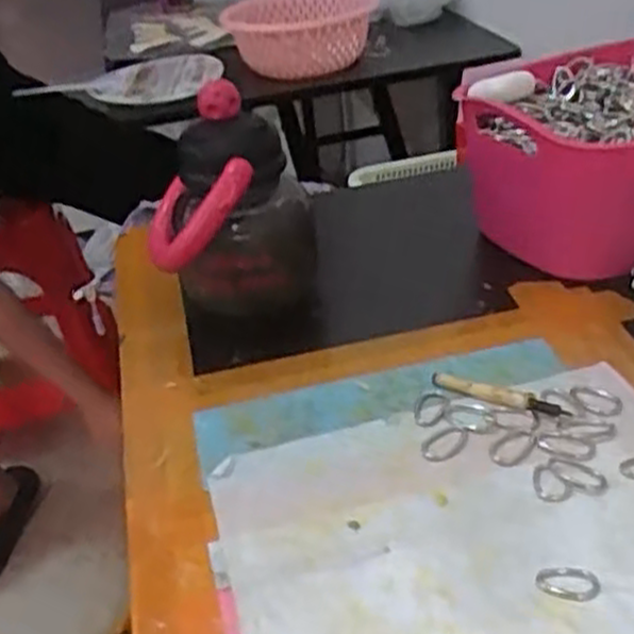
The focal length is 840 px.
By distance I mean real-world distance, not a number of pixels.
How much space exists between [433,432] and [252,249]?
0.707ft

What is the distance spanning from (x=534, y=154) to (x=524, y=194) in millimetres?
62

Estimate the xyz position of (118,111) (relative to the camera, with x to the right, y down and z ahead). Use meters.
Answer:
(-0.290, -0.301, 1.231)

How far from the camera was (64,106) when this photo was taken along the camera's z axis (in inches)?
65.51

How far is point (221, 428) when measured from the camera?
550 mm

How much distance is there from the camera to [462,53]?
117.3 centimetres

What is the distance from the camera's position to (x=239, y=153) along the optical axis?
61.2 centimetres

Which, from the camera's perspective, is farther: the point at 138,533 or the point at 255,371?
the point at 255,371

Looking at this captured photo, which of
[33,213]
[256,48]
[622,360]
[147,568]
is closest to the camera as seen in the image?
[147,568]

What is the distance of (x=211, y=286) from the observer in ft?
2.134

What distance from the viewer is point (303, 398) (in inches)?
22.49

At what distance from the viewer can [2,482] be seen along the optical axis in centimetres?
153.3

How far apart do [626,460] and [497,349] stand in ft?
0.455

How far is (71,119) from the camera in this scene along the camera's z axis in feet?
5.497

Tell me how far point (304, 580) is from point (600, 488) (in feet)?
0.561

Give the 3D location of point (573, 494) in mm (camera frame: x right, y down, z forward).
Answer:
(142, 98, 463)

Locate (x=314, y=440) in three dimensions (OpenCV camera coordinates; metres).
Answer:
(-0.002, 0.078, 0.532)

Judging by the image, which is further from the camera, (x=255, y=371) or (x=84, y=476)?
(x=84, y=476)

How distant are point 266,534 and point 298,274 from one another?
265 mm

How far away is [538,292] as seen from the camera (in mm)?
654

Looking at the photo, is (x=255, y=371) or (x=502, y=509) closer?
(x=502, y=509)

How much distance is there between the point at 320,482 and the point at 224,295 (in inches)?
8.31

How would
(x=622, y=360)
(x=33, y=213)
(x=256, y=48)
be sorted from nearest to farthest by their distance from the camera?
(x=622, y=360)
(x=256, y=48)
(x=33, y=213)
